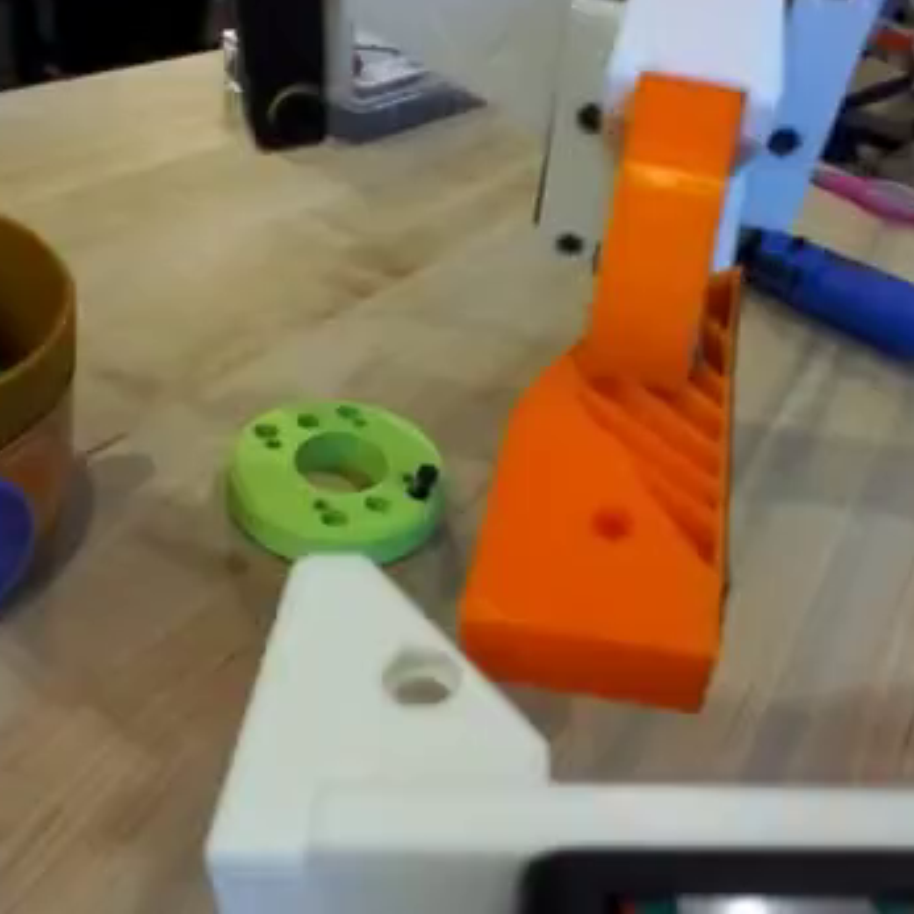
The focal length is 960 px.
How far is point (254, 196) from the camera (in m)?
0.61
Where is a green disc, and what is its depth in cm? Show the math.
Position in the image: (335, 467)
Endpoints: (227, 474), (440, 486)
Apparent size = √((440 - 227)² + (486 - 474)²) = 213 px
Actual size ≈ 8.4 cm
Depth = focal length × actual size / apparent size = 960 × 8.4 / 213 = 37.9 cm
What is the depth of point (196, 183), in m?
0.60
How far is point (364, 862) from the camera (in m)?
0.09
